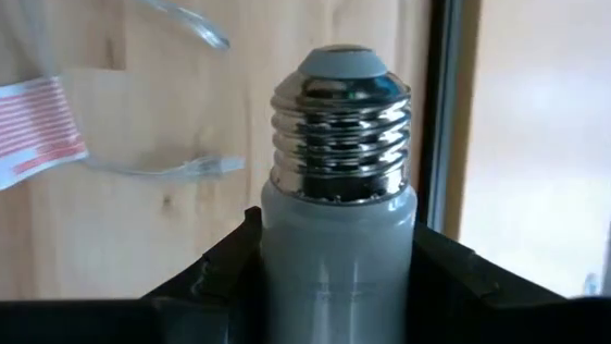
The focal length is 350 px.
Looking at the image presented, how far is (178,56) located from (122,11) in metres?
0.043

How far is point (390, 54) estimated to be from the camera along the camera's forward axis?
1.212ft

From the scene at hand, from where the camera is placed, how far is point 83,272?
0.232m

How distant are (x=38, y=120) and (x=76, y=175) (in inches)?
1.55

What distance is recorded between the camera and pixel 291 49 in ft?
0.978

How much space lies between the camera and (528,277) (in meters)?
0.647

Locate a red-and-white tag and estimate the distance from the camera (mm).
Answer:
[22, 132], 200 mm

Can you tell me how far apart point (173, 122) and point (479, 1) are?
15.72 inches

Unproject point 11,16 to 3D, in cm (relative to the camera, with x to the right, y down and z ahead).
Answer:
(-16.4, -8.7, 18.9)

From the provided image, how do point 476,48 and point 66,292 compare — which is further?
point 476,48

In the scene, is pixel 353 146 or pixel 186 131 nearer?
pixel 353 146

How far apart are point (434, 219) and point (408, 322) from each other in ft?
1.275

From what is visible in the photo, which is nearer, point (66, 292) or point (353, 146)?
point (353, 146)

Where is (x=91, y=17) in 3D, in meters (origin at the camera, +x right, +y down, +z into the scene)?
(-0.132, -0.095, 0.211)

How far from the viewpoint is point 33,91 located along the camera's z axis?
7.88 inches

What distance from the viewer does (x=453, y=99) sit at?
0.432 metres

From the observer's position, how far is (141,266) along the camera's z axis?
254mm

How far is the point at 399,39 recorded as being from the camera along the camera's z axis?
14.71 inches
